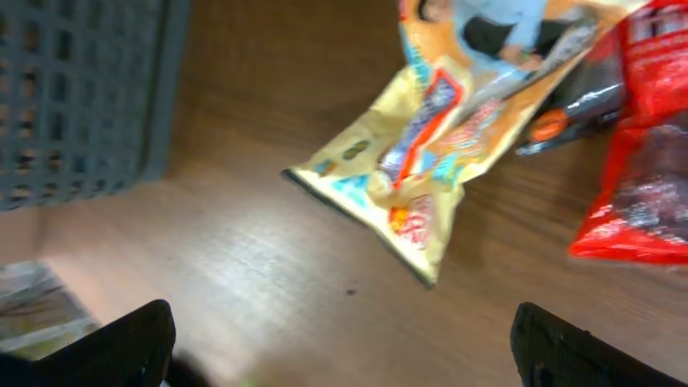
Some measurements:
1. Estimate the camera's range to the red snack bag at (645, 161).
7.0 inches
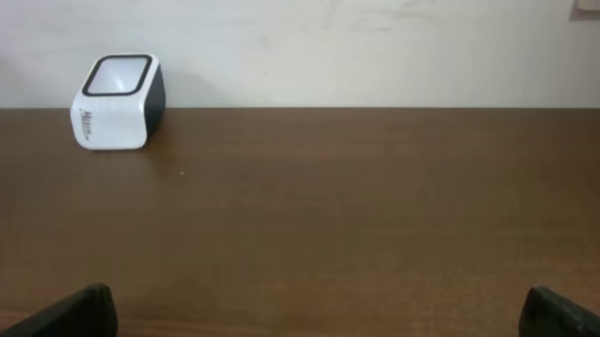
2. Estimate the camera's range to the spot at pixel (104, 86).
21.0 inches
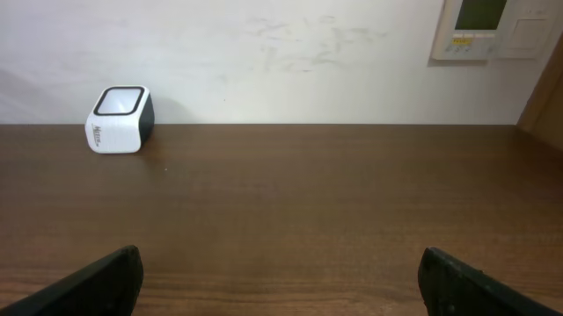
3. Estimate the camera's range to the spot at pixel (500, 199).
16.1 inches
